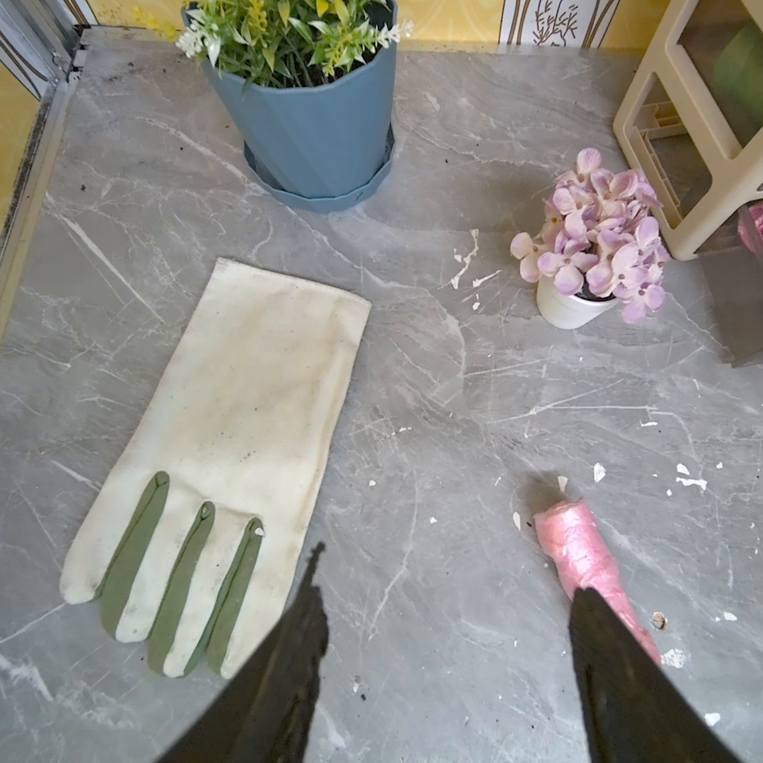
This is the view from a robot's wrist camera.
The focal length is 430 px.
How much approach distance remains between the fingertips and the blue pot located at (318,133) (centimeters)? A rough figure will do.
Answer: The blue pot located at (318,133) lies ahead of the gripper tips, along the gripper axis, by 26cm.
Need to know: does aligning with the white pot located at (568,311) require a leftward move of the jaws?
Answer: No.
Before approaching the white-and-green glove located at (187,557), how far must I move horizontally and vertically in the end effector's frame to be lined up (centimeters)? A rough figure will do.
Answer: To center the white-and-green glove located at (187,557) on the tool axis, the gripper moves 16cm to the left and 13cm down.
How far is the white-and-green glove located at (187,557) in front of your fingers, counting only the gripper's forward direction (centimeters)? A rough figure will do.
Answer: The approach-axis offset between the TCP and the white-and-green glove located at (187,557) is 13cm.
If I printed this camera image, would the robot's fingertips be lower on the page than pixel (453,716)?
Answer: No.
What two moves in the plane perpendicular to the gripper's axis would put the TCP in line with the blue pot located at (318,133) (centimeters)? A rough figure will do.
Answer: The alignment correction needed for the blue pot located at (318,133) in gripper coordinates is 8cm to the left and 9cm up.
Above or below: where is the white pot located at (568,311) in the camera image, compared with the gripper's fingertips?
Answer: In the camera image, the white pot located at (568,311) is above the gripper's fingertips.
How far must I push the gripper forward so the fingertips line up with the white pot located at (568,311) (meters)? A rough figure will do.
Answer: The along-axis distance from the fingertips to the white pot located at (568,311) works out to 0.25m.
